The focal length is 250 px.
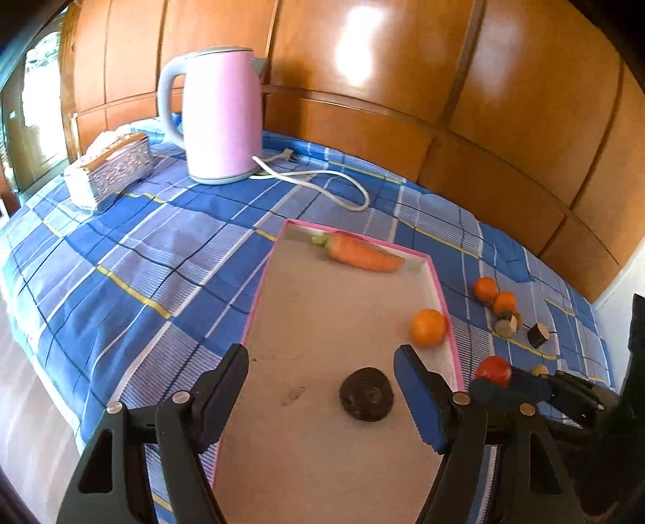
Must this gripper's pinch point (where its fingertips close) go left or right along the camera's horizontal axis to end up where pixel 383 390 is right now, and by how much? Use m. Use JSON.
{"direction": "right", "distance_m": 0.050}

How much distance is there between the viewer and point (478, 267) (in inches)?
14.27

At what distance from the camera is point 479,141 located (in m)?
0.365

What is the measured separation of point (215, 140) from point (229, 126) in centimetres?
3.3

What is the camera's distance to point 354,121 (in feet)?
1.411

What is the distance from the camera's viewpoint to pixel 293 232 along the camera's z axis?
0.951 feet

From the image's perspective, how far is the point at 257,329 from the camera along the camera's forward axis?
0.696 ft

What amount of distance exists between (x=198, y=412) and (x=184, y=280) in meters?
0.206

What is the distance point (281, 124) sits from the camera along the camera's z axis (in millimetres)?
473

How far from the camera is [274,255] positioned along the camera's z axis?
0.253 m

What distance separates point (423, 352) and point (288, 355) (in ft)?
0.446

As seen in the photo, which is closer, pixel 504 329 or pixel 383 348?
pixel 383 348

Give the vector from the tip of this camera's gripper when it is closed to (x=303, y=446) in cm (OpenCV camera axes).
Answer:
(-1.2, 8.8, 2.4)

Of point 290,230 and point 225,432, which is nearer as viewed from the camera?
point 225,432

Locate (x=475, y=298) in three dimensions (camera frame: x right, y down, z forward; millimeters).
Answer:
(227, 26, 313)

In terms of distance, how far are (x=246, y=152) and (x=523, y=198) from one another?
585 mm

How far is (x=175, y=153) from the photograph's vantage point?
46.3cm

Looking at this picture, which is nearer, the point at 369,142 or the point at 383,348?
the point at 383,348

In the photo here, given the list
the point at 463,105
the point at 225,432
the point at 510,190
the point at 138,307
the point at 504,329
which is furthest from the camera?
the point at 510,190

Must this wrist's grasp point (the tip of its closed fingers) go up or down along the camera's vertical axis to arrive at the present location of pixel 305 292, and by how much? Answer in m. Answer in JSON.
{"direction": "up", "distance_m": 0.023}

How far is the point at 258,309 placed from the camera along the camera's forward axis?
217 millimetres

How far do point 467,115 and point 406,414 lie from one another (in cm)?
51.1

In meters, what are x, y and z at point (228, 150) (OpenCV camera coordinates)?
(-0.151, -0.214, 0.348)

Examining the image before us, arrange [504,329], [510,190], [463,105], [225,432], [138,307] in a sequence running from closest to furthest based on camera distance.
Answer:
[225,432], [138,307], [504,329], [463,105], [510,190]

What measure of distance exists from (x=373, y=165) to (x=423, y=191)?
4.74 inches

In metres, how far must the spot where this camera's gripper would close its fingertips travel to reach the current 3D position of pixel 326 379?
0.081

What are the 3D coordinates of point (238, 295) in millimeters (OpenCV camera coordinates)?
(-83, 15, 242)
